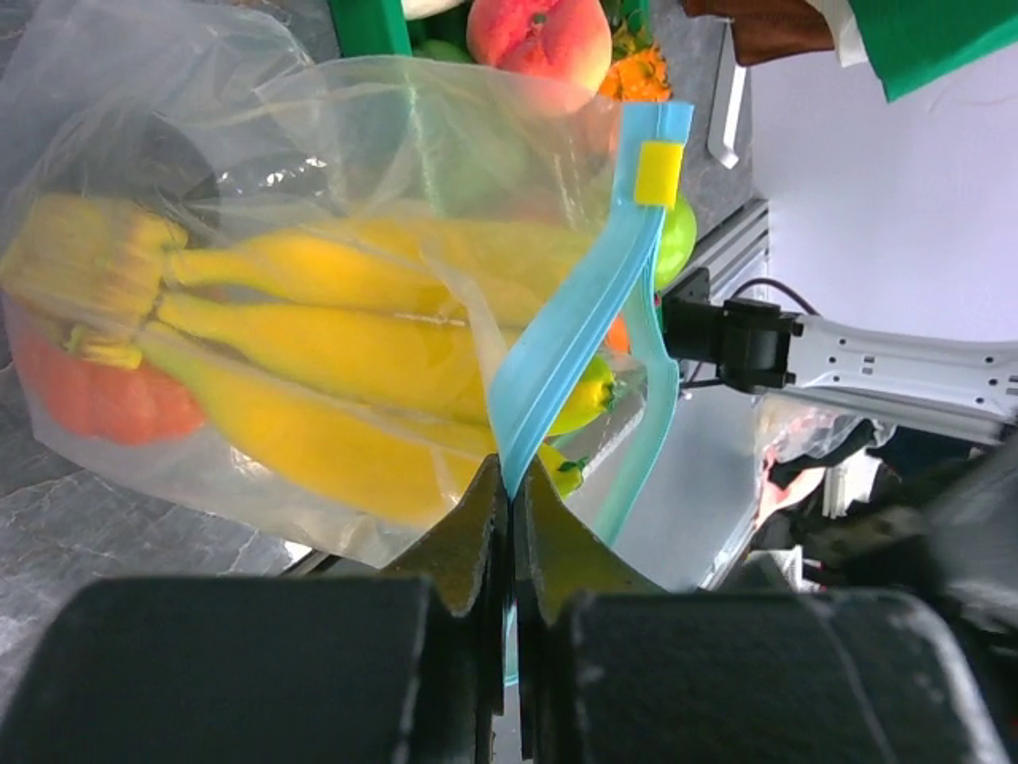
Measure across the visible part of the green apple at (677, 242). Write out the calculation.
True size ≈ 5.0 cm
Endpoints: (670, 281), (686, 200)
Size in pixels = √((686 − 670)² + (281 − 200)²) = 83 px
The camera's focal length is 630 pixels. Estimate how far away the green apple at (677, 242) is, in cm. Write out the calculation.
Distance = focal length × true size ÷ size in pixels = 630 × 5.0 ÷ 83 = 38.0 cm
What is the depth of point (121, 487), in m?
0.302
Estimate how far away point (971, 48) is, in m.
0.457
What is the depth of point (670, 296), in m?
0.682
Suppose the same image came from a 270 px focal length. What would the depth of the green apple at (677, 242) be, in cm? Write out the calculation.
Distance = focal length × true size ÷ size in pixels = 270 × 5.0 ÷ 83 = 16.3 cm
